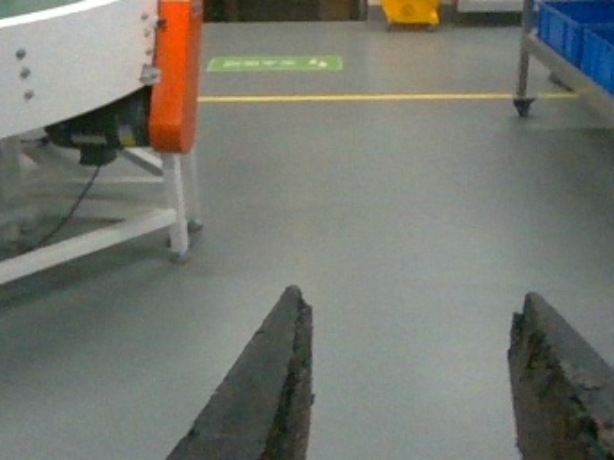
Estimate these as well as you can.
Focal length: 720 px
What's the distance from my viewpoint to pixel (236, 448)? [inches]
2.8

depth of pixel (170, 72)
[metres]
1.818

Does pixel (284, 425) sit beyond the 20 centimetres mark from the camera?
no

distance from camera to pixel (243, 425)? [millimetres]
74

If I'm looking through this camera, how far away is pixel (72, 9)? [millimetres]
1534

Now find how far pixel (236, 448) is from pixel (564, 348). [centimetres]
4.0

